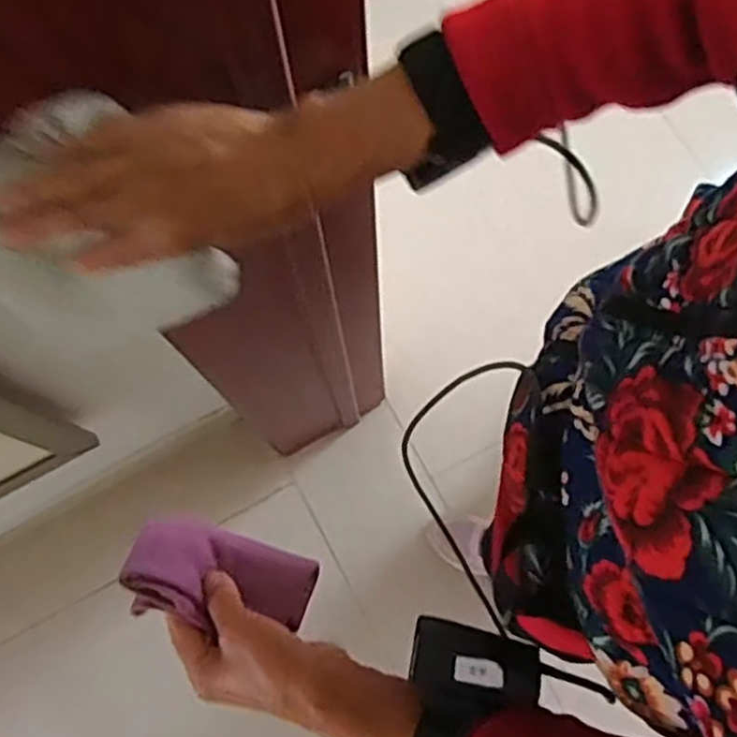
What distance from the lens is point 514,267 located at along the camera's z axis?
56.12 inches

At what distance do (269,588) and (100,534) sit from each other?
1086 mm

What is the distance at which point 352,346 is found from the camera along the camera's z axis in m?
1.350

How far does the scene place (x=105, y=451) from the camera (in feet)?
4.194

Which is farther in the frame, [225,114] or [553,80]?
[225,114]

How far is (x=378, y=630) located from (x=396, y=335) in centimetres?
53.0

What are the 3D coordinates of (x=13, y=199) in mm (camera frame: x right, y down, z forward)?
(-178, -85, 379)

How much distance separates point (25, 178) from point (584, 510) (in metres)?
0.318

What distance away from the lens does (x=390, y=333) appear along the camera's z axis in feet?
4.524

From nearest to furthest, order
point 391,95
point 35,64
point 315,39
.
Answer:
point 35,64 < point 391,95 < point 315,39

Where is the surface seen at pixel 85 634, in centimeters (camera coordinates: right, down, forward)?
(-55.9, 52.6, 149.6)

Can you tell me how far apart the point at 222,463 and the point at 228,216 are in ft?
3.341

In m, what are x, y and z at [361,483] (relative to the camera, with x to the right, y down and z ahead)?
(-0.012, 0.213, 1.399)

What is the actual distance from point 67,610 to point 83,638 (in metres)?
0.064

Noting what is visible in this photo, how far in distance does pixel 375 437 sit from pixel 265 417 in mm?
308

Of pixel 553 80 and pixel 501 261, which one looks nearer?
pixel 553 80

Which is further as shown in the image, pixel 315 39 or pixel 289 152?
pixel 315 39

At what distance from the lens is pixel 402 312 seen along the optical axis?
137.7 cm

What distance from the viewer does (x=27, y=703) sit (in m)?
1.447

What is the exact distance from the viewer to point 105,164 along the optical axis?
0.374 m

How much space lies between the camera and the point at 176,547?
49.7cm

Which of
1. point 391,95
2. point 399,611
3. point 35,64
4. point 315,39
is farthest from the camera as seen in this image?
point 399,611

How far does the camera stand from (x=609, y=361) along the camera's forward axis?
0.311 metres
